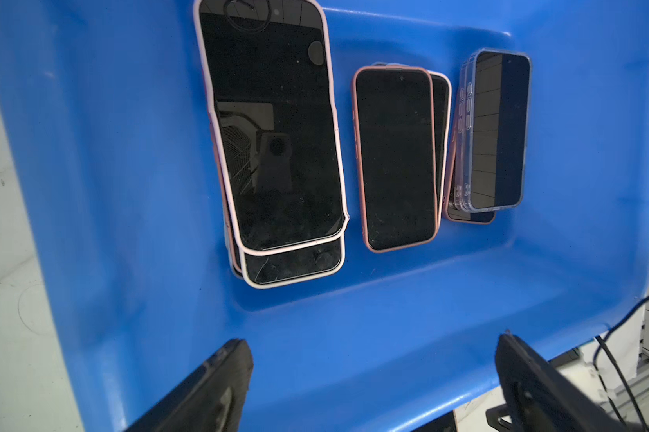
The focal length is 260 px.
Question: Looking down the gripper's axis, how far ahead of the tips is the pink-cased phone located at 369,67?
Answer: 16.9 cm

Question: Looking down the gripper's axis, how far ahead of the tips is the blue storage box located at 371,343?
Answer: 7.6 cm

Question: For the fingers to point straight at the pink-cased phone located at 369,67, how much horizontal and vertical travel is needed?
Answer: Right by 0.6 cm, up by 8.0 cm

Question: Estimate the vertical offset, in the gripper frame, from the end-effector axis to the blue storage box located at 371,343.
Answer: Down by 10.3 cm

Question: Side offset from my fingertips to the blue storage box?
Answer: Right by 0.8 cm

